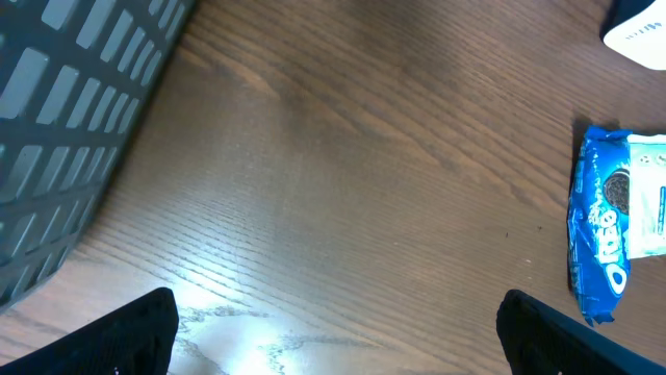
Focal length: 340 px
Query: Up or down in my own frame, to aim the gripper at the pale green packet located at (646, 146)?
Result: down
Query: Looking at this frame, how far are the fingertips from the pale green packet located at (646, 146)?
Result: 16.2 inches
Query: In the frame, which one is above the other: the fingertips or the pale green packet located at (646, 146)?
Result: the pale green packet located at (646, 146)
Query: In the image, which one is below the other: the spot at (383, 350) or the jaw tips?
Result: the spot at (383, 350)
